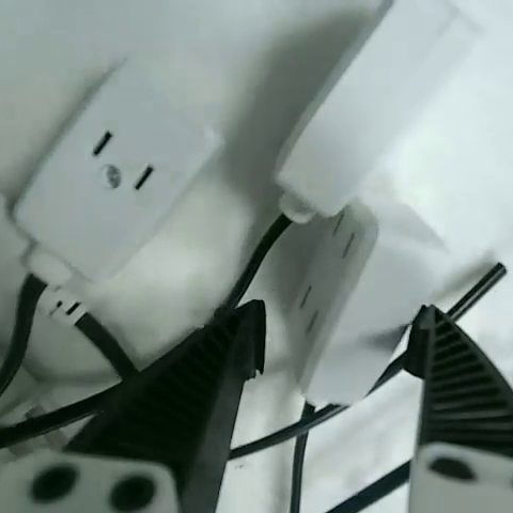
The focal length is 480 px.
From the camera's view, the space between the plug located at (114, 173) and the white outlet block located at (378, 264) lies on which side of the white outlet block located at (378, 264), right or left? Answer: left
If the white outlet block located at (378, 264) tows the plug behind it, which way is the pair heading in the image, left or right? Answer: right
